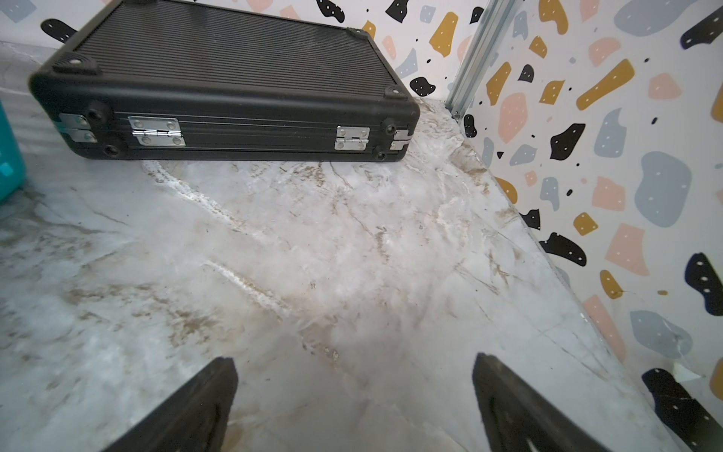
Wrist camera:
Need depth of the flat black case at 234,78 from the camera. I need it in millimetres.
215 millimetres
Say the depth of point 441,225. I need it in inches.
9.7 inches
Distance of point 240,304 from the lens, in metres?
0.165 metres
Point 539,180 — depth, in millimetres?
334 millimetres
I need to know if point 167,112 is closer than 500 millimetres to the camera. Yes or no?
yes
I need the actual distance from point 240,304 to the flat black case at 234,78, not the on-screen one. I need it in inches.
6.8 inches
